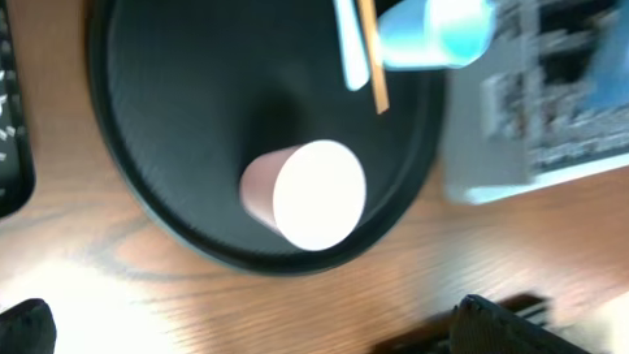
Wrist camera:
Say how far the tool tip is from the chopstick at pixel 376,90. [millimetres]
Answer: 370 millimetres
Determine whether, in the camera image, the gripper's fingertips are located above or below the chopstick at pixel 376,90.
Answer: Below
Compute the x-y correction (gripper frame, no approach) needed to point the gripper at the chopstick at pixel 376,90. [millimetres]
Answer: Right: 123 millimetres, then down: 43 millimetres
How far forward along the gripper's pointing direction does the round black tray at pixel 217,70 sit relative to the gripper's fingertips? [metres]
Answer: 0.283 metres
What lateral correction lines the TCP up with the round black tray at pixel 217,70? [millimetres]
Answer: Left: 31 millimetres
